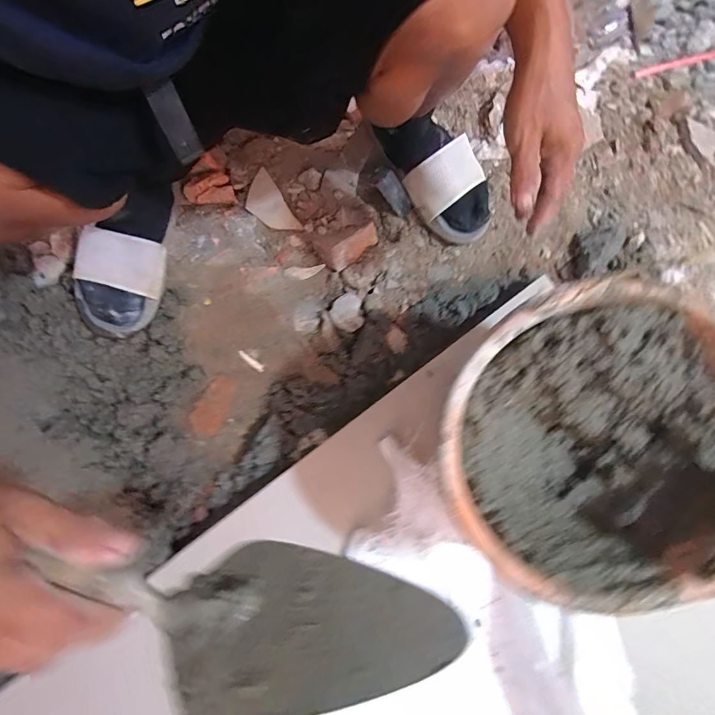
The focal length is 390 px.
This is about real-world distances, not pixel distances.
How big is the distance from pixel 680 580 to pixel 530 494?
0.12 meters

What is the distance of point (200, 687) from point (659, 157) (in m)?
0.87

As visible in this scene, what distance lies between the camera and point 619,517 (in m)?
0.36

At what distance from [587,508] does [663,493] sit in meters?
0.08

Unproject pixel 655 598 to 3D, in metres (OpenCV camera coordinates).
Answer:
(0.221, 0.179, 0.293)

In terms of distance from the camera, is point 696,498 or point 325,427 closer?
point 696,498

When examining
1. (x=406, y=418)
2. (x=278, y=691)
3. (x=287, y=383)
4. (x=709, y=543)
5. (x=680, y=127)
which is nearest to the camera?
(x=278, y=691)

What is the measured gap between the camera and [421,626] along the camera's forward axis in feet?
0.69

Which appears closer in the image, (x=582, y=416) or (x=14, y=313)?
(x=582, y=416)

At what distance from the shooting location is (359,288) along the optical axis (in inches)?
23.34

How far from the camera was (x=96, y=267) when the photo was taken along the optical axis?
51.1 cm

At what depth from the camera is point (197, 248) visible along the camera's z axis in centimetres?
59.1

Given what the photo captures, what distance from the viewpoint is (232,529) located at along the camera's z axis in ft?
1.42

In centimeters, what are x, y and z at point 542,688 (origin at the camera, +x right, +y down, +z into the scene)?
(19.1, 34.1, 40.8)

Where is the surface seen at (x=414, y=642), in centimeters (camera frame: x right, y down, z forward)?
(3.0, 14.7, 20.5)

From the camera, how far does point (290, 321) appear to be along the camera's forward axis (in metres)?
0.57

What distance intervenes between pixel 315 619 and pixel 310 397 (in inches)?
13.71

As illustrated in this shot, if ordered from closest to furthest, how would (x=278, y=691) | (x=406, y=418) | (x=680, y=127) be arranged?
(x=278, y=691) → (x=406, y=418) → (x=680, y=127)

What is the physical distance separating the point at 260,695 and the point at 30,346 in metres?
0.53

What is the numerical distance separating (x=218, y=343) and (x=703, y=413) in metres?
0.55

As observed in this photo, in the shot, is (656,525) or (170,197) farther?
(170,197)

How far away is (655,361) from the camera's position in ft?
1.16

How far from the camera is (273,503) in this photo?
0.47 m
